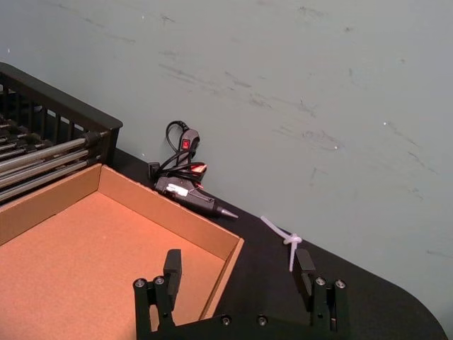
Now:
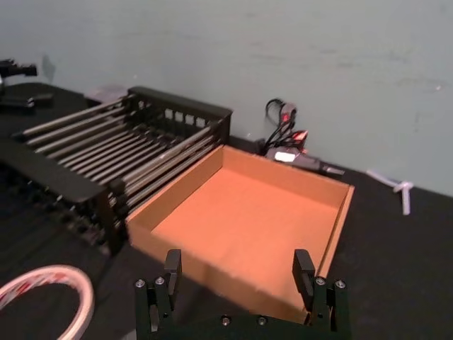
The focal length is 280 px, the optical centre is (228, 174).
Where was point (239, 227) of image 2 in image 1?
[96, 278]
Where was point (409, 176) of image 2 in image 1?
[299, 228]
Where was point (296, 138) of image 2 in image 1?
[194, 170]
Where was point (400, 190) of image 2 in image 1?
[290, 244]
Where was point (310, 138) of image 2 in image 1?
[208, 173]
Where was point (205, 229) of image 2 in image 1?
[42, 280]
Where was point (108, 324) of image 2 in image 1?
out of view
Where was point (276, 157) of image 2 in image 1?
[167, 188]
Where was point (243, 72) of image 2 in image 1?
[147, 83]
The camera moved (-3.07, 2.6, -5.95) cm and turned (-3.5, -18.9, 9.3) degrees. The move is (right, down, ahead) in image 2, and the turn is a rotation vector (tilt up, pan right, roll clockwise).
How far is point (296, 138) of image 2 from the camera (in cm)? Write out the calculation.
In image 1: (194, 170)
Lens distortion: small
With the camera's turn undone = (194, 170) rotated by (3.5, 18.9, -9.3) degrees = (285, 151)
Parallax in y = 151 − 138 = 13 px
Pixels from centre = 151 − 174 = -23 px
Depth = (focal length × move down − pixels from centre × move ahead) / parallax = (280 × 2.6 − (-23) × (-5.95)) / 13 = (728 − 136.85) / 13 = 591.15 / 13 = 45.5 cm
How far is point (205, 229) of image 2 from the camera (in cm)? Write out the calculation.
In image 1: (42, 280)
Lens distortion: small
With the camera's turn undone = (42, 280) rotated by (3.5, 18.9, -9.3) degrees = (171, 266)
Parallax in y = 266 − 229 = 37 px
Pixels from centre = 266 − 174 = 92 px
Depth = (focal length × move down − pixels from centre × move ahead) / parallax = (280 × 2.6 − 92 × (-5.95)) / 37 = (728 − (-547.4)) / 37 = 1275.4 / 37 = 34.5 cm
